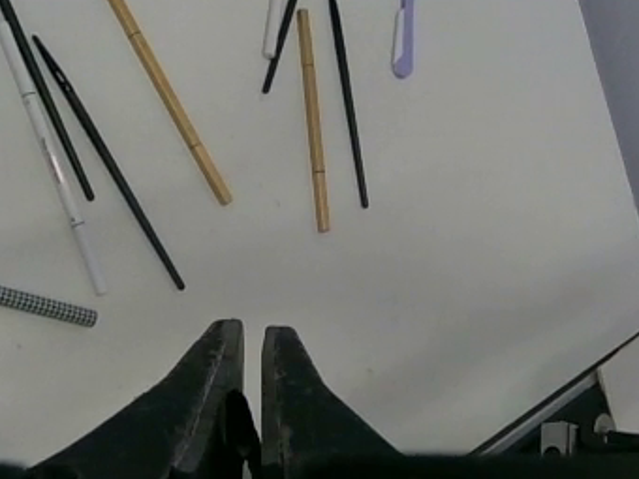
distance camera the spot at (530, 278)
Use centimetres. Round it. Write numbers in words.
Sixty-one centimetres.
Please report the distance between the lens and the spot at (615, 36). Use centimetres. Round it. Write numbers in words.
Seventy-four centimetres.
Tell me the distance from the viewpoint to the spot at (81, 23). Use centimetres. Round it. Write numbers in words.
Forty centimetres.
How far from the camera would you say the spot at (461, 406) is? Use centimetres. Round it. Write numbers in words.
Fifty-four centimetres.
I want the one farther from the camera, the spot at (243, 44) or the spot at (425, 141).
The spot at (425, 141).
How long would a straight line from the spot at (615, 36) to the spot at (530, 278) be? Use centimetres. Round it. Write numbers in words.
Twenty-nine centimetres.
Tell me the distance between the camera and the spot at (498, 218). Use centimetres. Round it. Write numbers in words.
Fifty-nine centimetres.
